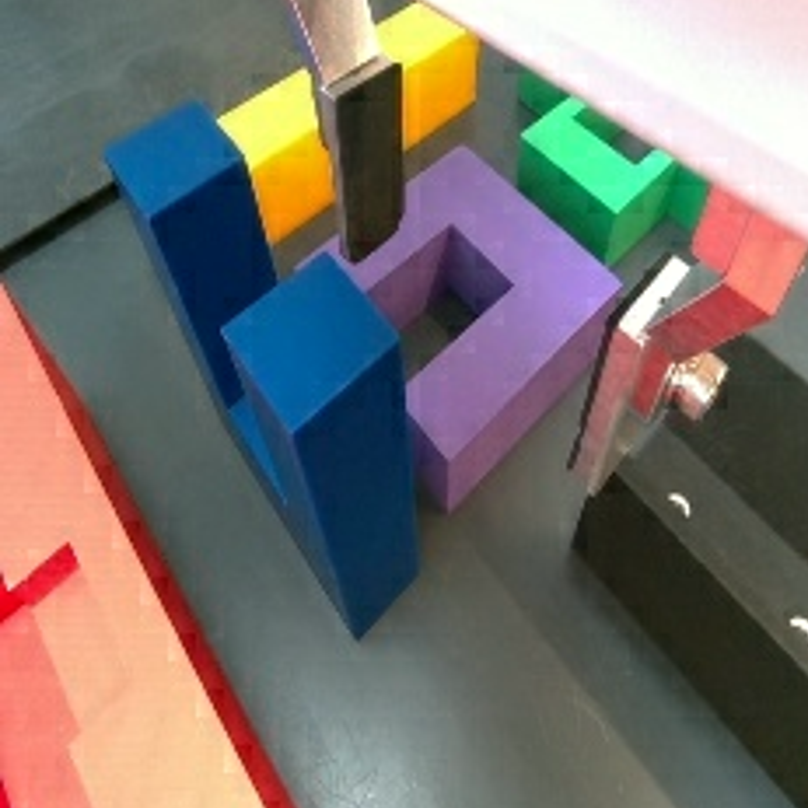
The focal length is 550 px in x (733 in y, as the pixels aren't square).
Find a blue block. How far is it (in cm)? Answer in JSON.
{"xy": [323, 372], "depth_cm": 12.1}
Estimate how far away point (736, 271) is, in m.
0.091
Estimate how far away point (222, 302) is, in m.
0.174
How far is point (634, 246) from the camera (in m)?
0.283
